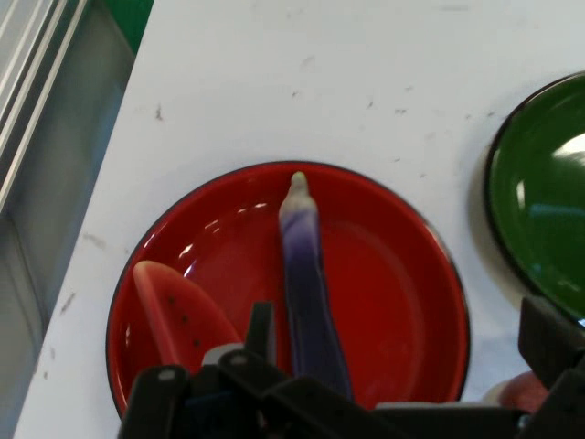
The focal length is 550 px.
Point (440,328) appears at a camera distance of 0.365 metres.
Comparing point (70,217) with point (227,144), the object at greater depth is point (70,217).
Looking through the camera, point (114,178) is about 0.469 metres away.
